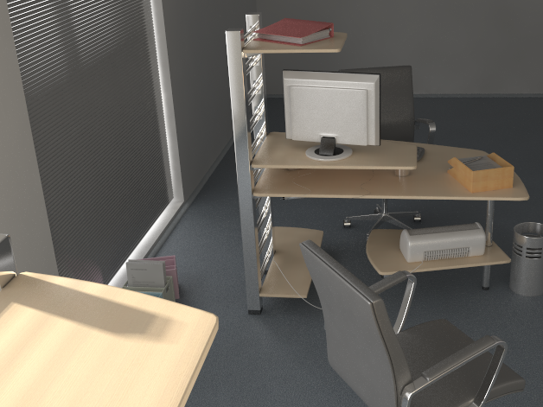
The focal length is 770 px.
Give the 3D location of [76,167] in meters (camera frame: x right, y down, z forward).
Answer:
(-1.02, -0.19, 4.08)

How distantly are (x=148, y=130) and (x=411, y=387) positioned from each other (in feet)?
10.4

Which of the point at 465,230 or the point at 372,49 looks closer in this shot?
the point at 465,230

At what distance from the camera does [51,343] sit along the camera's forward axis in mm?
1385

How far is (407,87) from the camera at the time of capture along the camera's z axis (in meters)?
5.06

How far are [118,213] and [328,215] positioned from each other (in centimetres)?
155

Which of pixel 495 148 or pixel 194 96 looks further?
pixel 495 148

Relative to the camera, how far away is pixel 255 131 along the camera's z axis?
434 cm

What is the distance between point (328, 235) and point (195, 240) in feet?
2.93

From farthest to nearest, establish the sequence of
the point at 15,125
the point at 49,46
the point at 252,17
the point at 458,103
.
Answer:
the point at 458,103 > the point at 252,17 > the point at 49,46 > the point at 15,125

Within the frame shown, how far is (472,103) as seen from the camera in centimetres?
790

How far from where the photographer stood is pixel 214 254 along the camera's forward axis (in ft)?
16.4

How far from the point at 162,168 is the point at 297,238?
4.02 feet

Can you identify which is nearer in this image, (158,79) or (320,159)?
(320,159)

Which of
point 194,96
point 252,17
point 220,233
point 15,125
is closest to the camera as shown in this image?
point 15,125

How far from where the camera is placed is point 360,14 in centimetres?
800

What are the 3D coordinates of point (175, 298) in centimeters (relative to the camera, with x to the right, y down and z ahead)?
(-55, 55, 448)

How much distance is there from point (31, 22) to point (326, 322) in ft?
6.47

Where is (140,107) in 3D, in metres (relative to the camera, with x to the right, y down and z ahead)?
(-0.84, -0.62, 5.00)

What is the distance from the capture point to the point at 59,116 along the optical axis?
12.7 ft

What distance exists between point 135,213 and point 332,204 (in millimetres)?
1495

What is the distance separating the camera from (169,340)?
1.37 metres

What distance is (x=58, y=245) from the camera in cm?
389
